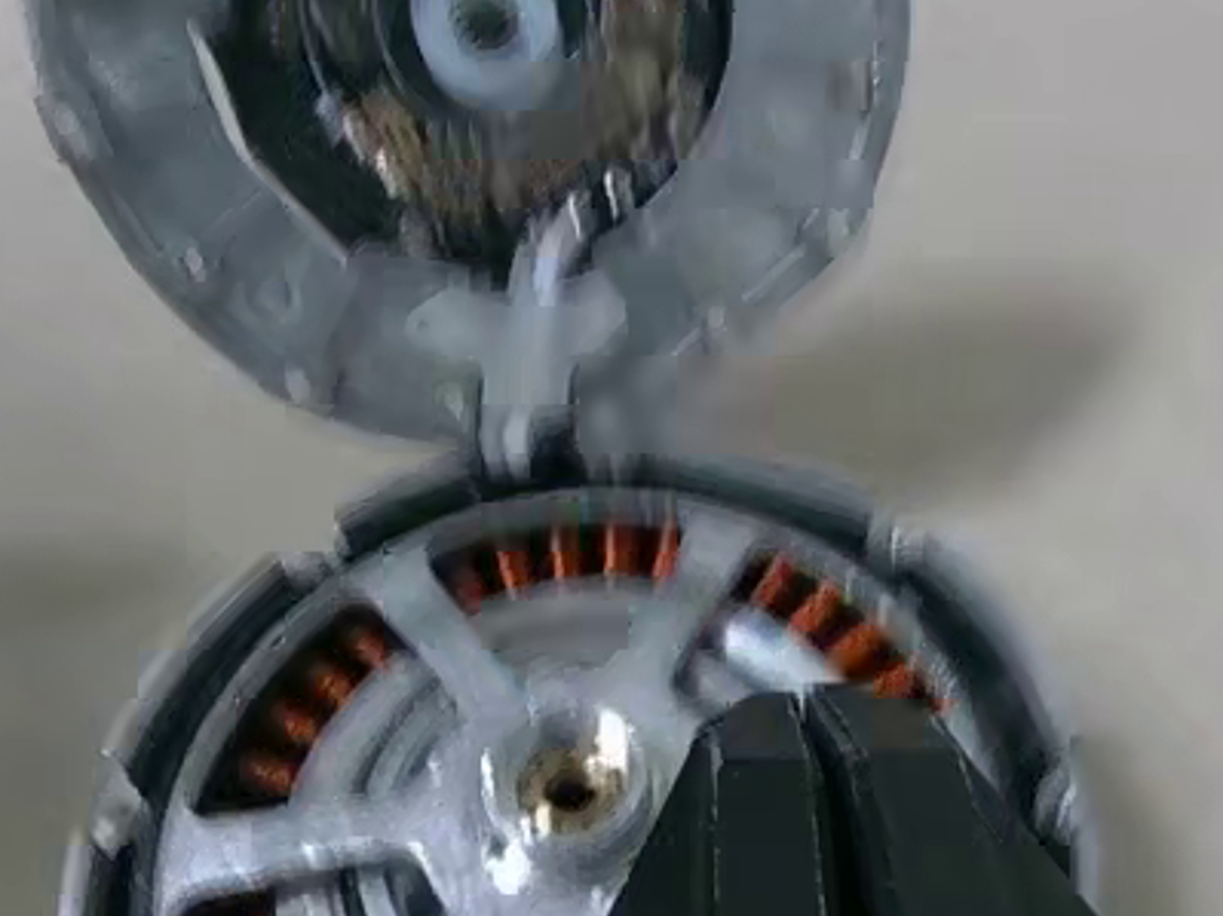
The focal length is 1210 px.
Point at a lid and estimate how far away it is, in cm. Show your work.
Position in the image: (476, 148)
Opposite edges: (72, 168), (878, 168)
Span in the image = 878 - 72 = 806 px
Real span: about 8.1 cm
Depth = focal length * real span / span in the image = 1210 * 8.1 / 806 = 12.2 cm
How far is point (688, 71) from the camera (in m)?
0.122
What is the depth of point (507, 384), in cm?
12.7
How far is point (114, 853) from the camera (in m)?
0.109
